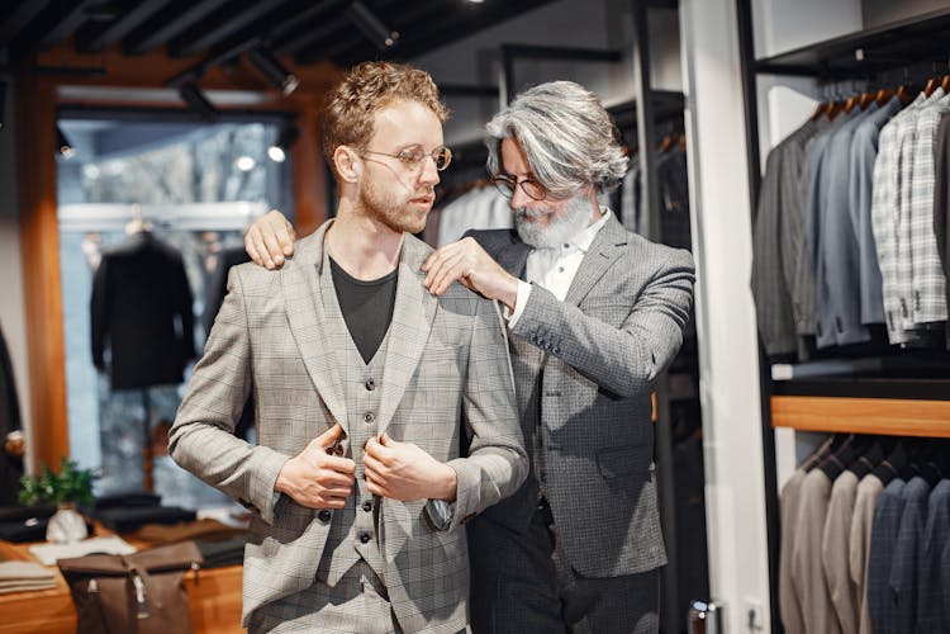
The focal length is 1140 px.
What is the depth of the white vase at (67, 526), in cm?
437.5
